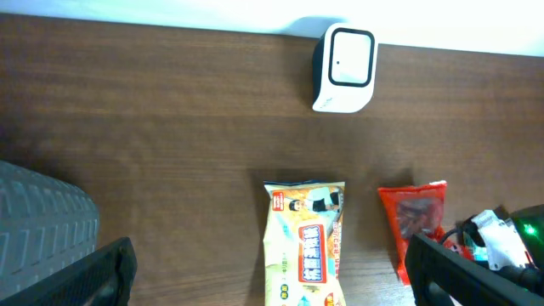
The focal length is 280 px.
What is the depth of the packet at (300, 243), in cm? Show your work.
True size ≈ 11.9 cm
Edge pixels: (263, 243), (340, 243)
Apparent size = 340 − 263 = 77 px
Depth = focal length × true size / apparent size = 280 × 11.9 / 77 = 43.3 cm
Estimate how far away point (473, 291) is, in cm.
6.4
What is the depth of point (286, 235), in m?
0.42
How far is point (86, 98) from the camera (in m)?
0.41
